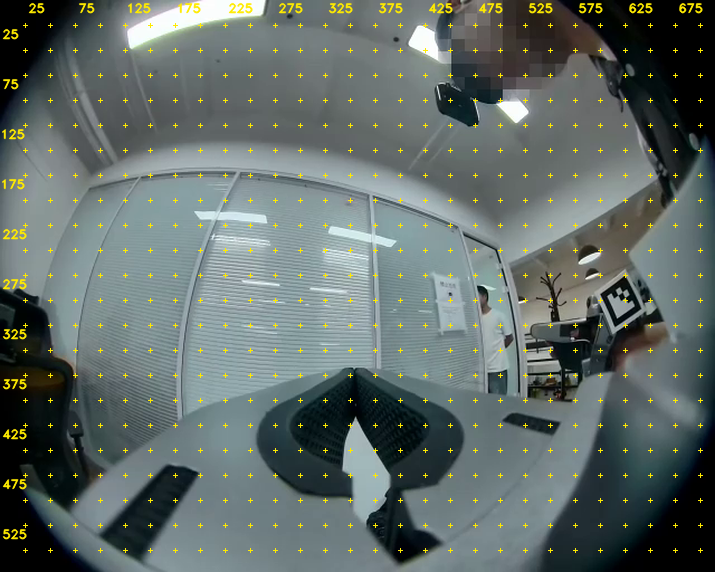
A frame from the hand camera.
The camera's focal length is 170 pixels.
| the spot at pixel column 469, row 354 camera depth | 1090 mm |
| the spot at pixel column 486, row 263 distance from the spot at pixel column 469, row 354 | 1113 mm |
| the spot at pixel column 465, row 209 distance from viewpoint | 1709 mm |
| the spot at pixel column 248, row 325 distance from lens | 710 mm |
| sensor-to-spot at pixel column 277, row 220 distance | 910 mm |
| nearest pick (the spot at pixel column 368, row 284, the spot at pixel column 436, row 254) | the spot at pixel column 368, row 284 |
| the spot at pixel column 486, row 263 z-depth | 1607 mm |
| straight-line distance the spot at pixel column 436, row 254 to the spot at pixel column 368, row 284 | 678 mm |
